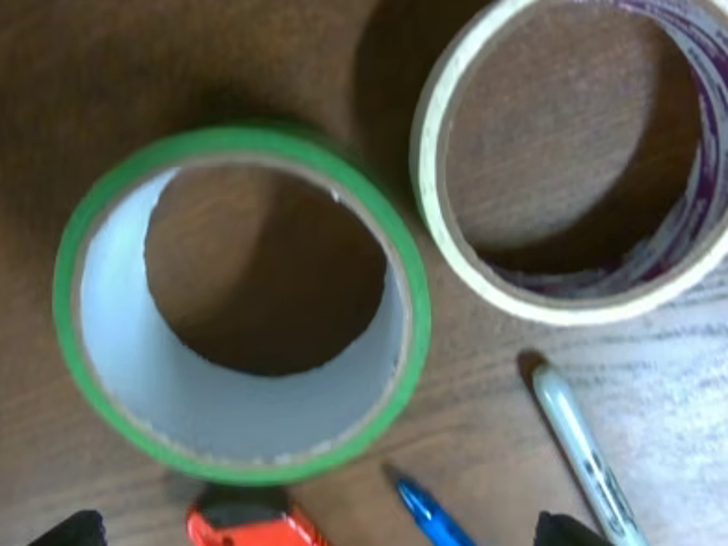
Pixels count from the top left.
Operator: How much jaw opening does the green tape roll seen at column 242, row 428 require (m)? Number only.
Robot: 0.087
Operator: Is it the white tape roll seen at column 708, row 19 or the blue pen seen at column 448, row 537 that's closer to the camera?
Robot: white tape roll
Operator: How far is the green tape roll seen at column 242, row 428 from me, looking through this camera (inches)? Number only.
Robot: 6.7
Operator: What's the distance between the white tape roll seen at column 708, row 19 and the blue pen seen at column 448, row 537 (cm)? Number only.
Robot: 17.1
